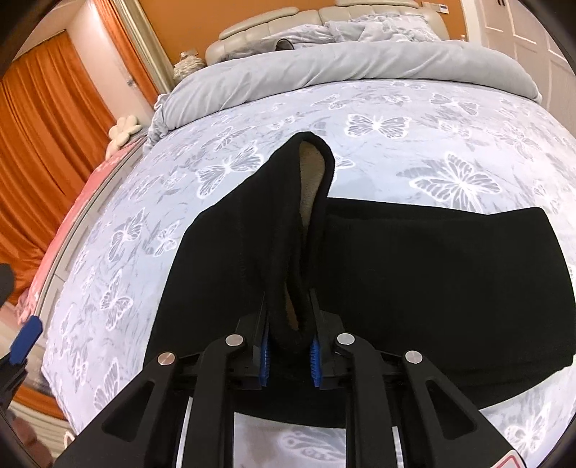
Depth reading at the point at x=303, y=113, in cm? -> Around 47.5 cm.
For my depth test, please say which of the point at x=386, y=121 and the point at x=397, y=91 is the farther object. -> The point at x=397, y=91.
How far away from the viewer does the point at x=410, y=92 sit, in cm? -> Around 42.9 cm.
